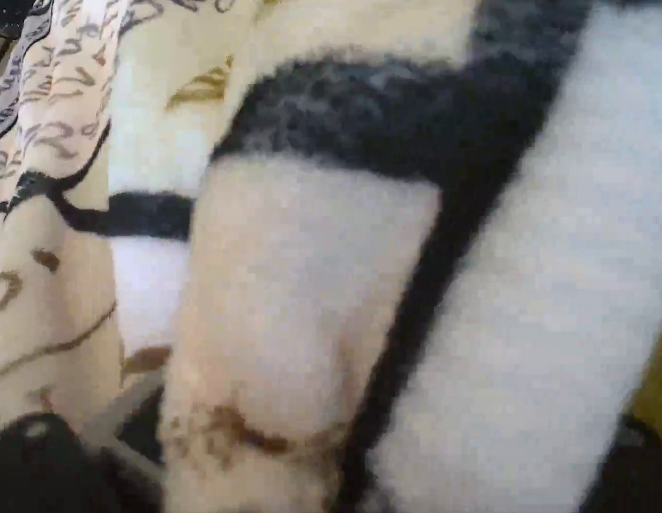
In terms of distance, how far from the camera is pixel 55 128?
26.6 centimetres

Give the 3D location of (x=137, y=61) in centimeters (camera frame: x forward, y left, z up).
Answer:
(15.4, 6.3, 6.2)

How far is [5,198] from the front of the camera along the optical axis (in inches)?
13.36

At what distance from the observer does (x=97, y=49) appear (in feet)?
1.134

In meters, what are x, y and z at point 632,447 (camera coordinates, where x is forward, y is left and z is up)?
(0.073, -0.046, -0.030)

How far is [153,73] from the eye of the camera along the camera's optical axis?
14.6cm

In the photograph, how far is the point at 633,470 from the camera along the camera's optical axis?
6.9cm

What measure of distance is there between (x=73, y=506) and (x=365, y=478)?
0.038m

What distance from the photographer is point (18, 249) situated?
0.181 metres

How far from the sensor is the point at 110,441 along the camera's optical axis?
0.247 ft

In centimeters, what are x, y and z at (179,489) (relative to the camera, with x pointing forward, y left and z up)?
(6.4, 1.9, -3.0)

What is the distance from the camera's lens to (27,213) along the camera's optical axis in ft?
0.654

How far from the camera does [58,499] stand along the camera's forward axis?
0.207 feet
